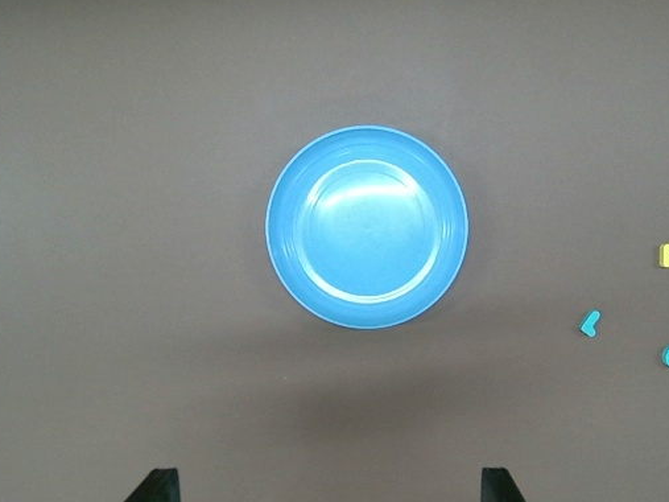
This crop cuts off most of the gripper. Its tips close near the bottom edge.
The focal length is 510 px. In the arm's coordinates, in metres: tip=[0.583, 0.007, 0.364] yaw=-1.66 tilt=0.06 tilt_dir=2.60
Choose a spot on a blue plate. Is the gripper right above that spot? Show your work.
Blue plate: pixel (367, 219)
Where the gripper would land: (364, 296)
Offset right in the image ≈ 0.004 m
Offset up in the image ≈ 0.077 m
Image right, in the arm's axes = (cos(yaw), sin(yaw)) = (cos(-1.66), sin(-1.66)) = (-0.089, -0.996)
Image up, in the arm's axes = (-sin(yaw), cos(yaw)) = (0.996, -0.089)
Move = offset right × image right + offset up × image up = 0.004 × (-0.089, -0.996) + 0.077 × (0.996, -0.089) = (0.076, -0.011) m
New position = tip + move = (0.583, 0.007) + (0.076, -0.011) = (0.659, -0.004) m
Distance to move = √(0.076² + (-0.011)²) = 0.077 m
Lined up (within 0.02 m)? 0.077 ≥ 0.02, so no
